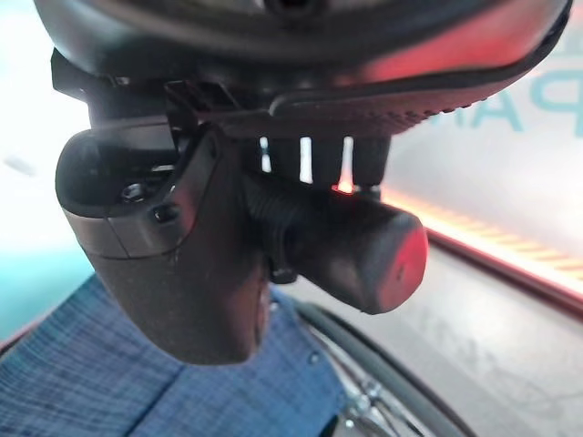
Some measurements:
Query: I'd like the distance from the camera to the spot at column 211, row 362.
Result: 81 mm, roughly.
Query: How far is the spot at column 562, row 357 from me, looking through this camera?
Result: That's 579 mm.
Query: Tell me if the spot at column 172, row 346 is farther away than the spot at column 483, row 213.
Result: Nope
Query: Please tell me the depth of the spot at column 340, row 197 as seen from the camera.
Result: Its depth is about 93 mm.
